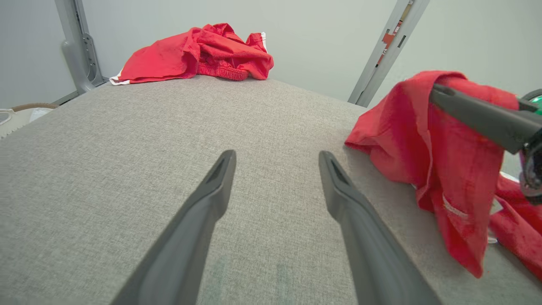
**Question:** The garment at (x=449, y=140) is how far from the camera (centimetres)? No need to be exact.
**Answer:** ~16 cm

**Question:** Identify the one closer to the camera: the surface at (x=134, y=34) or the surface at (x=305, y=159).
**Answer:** the surface at (x=305, y=159)

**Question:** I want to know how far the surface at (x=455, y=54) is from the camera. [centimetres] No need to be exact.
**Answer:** ~59 cm

